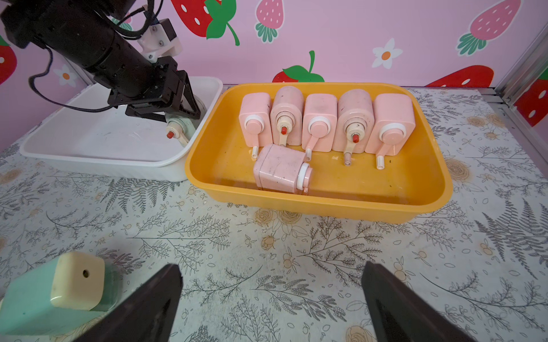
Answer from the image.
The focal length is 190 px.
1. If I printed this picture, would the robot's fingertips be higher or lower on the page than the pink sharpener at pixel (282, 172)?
lower
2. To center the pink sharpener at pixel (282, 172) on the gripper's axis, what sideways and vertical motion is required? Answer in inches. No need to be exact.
right 1 in and down 1 in
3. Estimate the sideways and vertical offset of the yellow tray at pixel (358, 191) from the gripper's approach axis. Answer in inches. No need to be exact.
right 5 in and down 3 in
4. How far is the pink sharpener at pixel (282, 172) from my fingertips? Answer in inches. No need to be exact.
~6 in
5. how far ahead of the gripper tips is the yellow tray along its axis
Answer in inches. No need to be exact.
~8 in
